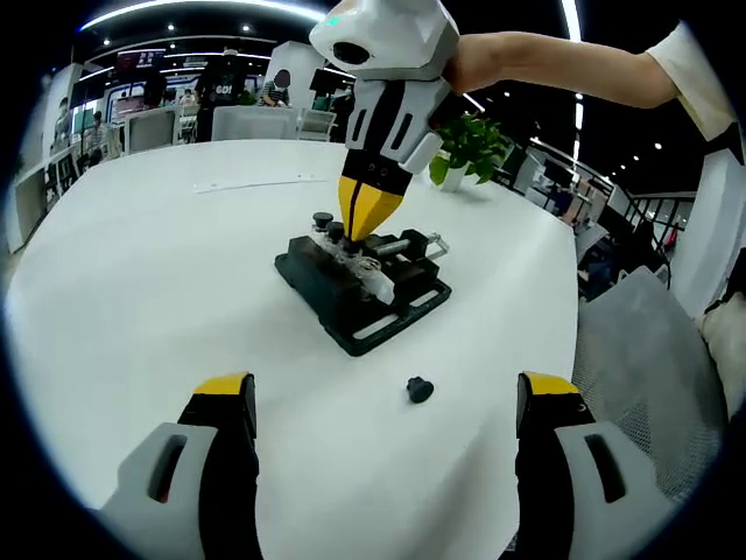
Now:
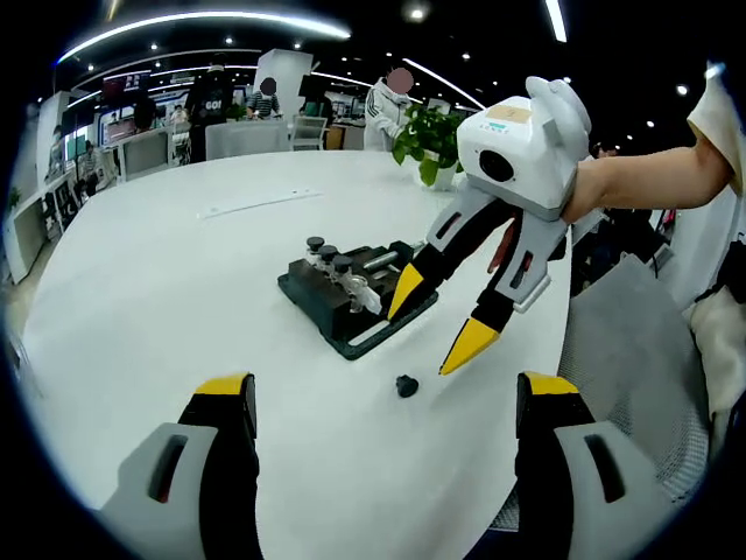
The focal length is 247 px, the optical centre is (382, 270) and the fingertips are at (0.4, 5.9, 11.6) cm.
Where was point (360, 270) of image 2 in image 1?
[371, 252]
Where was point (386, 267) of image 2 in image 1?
[394, 257]
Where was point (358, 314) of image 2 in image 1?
[366, 303]
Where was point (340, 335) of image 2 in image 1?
[344, 326]
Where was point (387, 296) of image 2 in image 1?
[400, 286]
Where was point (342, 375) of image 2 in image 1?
[346, 371]
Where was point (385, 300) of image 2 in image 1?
[398, 289]
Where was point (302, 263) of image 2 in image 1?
[305, 239]
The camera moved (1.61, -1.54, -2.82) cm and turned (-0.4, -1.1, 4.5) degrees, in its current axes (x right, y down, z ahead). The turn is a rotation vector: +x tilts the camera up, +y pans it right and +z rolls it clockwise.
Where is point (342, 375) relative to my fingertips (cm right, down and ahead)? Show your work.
Match in image 1: (346, 371)
Lens distortion: too large to triangulate
Estimated depth ≈ 19.4 cm
Right of the camera ≈ -3.4 cm
Down from the camera ≈ 8.9 cm
Offset = (right, down, depth) - fingertips = (-3.4, 8.9, 19.4) - (0.4, 5.9, 11.6) = (-3.8, 3.0, 7.8) cm
Would the fingertips close on that exact spot? no
